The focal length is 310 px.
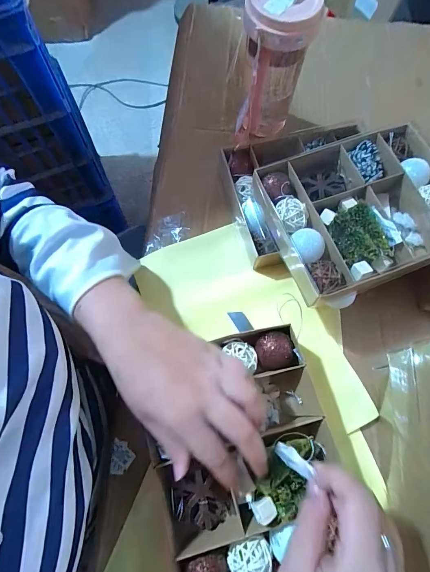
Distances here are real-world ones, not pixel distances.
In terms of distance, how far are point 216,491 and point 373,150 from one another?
409 millimetres

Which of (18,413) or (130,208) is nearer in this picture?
(18,413)

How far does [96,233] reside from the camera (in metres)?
0.305

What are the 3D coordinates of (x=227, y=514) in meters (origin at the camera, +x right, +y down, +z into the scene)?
(0.013, 0.220, 0.305)

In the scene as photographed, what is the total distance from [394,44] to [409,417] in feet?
2.209

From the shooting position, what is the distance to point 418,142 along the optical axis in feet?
1.221

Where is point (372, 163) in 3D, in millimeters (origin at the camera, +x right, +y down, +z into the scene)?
(187, -144, 361)

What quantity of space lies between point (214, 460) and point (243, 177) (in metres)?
0.326

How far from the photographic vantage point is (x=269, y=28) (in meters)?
0.319

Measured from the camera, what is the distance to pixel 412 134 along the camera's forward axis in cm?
37.6

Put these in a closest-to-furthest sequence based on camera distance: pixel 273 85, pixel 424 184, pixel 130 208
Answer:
1. pixel 424 184
2. pixel 273 85
3. pixel 130 208

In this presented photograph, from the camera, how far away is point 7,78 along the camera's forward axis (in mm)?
486

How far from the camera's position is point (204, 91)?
1.571ft

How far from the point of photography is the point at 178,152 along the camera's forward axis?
0.504 metres

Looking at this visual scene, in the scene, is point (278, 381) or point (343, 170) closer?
point (278, 381)

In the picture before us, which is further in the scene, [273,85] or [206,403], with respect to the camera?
[273,85]

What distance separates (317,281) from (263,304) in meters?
0.084

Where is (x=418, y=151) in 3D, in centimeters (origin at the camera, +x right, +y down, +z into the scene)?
(24.9, -16.5, 37.1)

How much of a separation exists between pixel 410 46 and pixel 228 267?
593 mm

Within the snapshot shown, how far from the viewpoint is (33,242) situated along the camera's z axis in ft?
0.937

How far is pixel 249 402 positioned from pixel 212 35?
64.9cm

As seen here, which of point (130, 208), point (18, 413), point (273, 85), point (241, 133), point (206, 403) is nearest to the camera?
point (18, 413)

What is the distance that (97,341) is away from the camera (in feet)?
0.849
